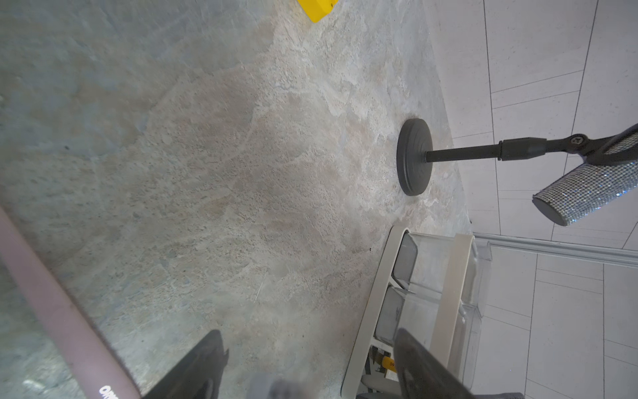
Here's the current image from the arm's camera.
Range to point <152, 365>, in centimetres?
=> 12.5 centimetres.
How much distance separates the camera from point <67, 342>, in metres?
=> 0.101 metres.
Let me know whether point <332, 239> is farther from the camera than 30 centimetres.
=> No.
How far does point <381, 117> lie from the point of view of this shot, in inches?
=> 11.2 inches.
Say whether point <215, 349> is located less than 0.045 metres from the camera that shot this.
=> No.
